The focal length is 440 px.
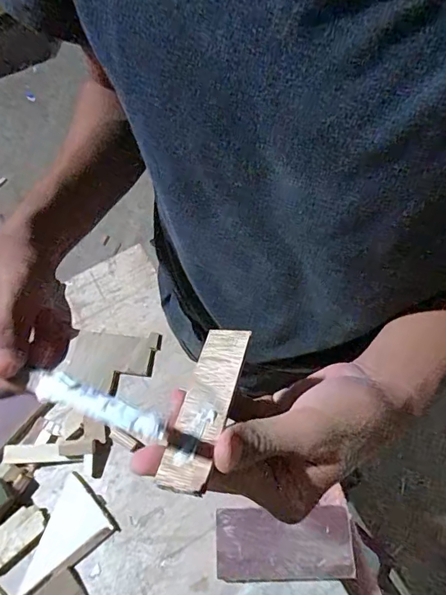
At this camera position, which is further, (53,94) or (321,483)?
(53,94)

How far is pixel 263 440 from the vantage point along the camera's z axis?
0.726 ft

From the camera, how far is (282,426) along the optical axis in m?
0.227

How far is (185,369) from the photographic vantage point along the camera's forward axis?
75.9 centimetres

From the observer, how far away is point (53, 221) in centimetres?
32.8

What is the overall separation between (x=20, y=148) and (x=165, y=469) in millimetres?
2138

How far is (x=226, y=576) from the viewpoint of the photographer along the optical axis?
620 mm

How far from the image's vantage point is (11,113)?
204.5 cm

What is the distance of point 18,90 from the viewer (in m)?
2.057

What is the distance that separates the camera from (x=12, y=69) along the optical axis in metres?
2.094

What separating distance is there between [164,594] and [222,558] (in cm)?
10.0

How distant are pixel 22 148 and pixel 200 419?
83.66 inches

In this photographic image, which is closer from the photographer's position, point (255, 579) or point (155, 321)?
point (255, 579)

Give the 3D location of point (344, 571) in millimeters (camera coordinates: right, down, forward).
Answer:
(171, 386, 628)

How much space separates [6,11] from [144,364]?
2012 millimetres

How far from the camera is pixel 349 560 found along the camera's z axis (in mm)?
634

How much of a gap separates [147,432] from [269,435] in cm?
6.6

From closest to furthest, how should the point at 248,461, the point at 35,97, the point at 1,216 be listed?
the point at 248,461
the point at 1,216
the point at 35,97

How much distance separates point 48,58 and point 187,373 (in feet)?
6.816

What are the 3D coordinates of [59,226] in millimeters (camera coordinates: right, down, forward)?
(-123, -53, 334)

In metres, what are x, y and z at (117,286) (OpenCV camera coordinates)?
(-0.204, -0.021, 0.857)

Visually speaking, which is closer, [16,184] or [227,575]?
[227,575]

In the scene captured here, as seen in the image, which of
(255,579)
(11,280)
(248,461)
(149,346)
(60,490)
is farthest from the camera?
(149,346)
